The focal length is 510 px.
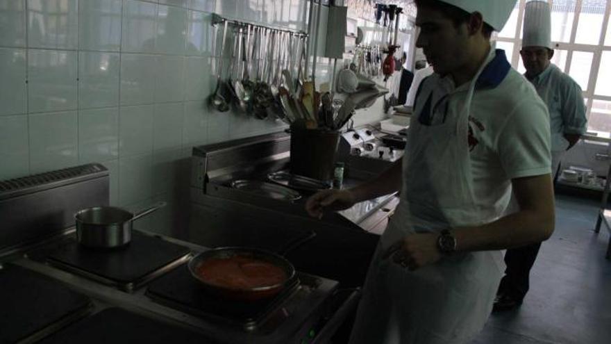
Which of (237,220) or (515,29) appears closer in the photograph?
(237,220)

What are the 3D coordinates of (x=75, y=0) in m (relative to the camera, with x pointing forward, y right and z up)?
(1.16, -0.52, 0.39)

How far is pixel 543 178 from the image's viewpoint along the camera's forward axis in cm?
89

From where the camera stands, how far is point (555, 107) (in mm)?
2506

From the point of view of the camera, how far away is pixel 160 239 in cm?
124

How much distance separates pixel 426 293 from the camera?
3.42ft

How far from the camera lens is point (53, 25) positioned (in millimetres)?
1123

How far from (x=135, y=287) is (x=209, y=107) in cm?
81

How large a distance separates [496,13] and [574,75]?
476cm

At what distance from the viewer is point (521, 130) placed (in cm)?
90

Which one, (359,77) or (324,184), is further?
(359,77)

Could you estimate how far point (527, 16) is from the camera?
2533 millimetres

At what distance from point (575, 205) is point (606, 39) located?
5.37 ft

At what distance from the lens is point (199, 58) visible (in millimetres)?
1585

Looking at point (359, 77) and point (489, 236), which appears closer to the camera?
point (489, 236)

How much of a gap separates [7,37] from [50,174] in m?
0.30

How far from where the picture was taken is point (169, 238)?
126 cm

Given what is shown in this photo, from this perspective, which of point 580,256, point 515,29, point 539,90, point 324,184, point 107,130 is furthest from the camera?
point 515,29

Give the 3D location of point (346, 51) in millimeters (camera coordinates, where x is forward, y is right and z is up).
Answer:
(2537, 202, 600)

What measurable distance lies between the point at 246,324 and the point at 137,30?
33.6 inches

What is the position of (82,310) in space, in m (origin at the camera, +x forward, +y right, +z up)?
(0.89, -0.39, -0.24)

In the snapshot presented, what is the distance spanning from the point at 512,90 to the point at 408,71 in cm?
309

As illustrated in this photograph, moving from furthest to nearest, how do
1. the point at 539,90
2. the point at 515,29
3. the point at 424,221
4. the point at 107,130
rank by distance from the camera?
the point at 515,29 → the point at 539,90 → the point at 107,130 → the point at 424,221
